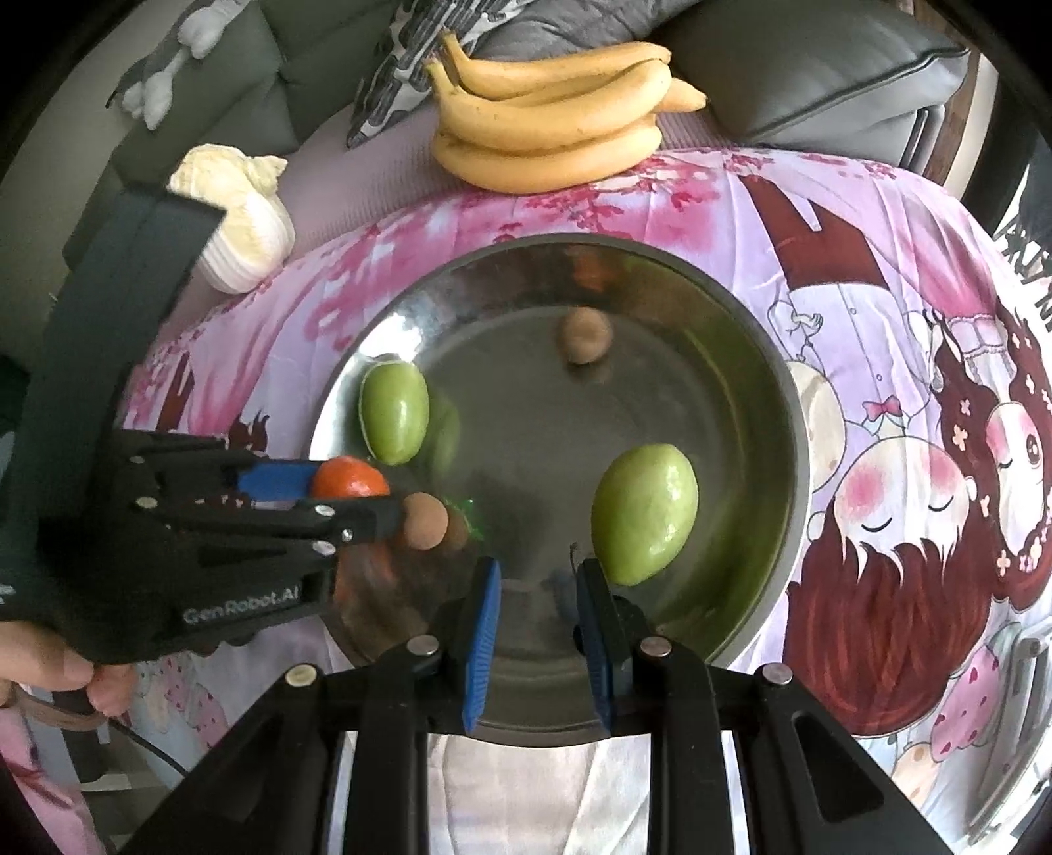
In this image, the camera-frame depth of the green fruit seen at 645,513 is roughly 13.7 cm.
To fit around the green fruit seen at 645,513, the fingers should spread 4.0 cm.
